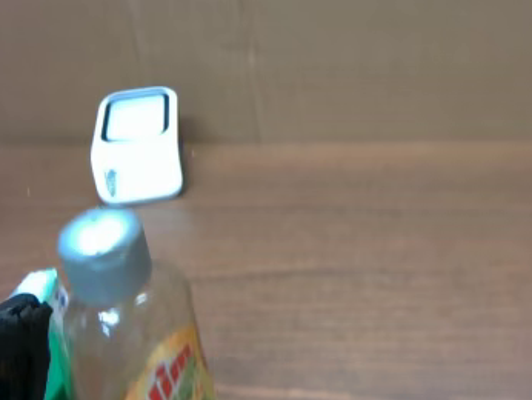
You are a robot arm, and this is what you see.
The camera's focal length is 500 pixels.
The small yellow bottle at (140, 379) lies at roughly 8 in from the camera.
For the TCP to aim directly at the small yellow bottle, the required in-plane correction is 3 in left and 4 in down.
